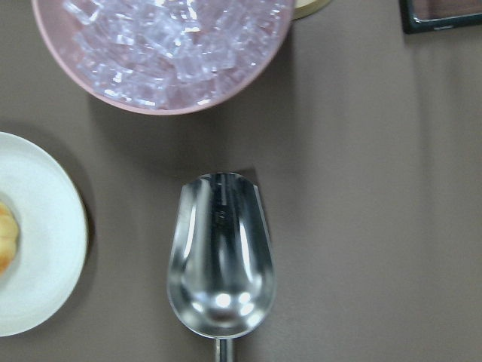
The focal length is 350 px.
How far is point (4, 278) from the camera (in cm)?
35.9
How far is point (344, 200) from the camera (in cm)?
33.0
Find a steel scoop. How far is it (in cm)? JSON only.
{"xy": [221, 256], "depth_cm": 30.6}
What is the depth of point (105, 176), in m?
0.352
